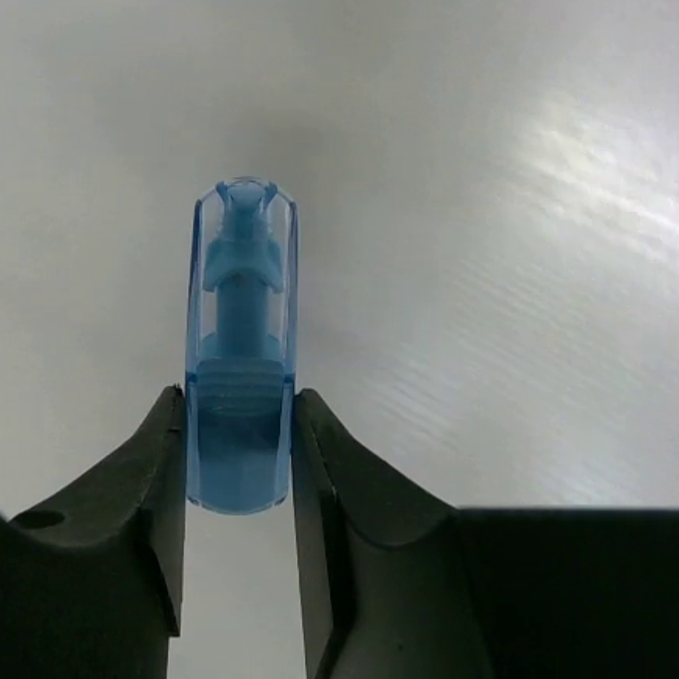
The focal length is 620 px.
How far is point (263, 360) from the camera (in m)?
0.131
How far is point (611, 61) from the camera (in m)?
0.162
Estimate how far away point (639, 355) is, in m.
0.185
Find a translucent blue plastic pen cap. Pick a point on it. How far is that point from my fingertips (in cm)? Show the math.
Where the fingertips would meet: at (242, 402), depth ≈ 14.9 cm
Translucent blue plastic pen cap: at (245, 246), depth ≈ 12.6 cm
Forward = object depth − fingertip depth = 12.6 − 14.9 = -2.3 cm
Right of the fingertips ≈ 0.1 cm
Down from the fingertips ≈ -3.5 cm
Straight-line distance = √(forward² + right² + down²) = √((-2.3)² + 0.1² + (-3.5)²) = 4.2 cm
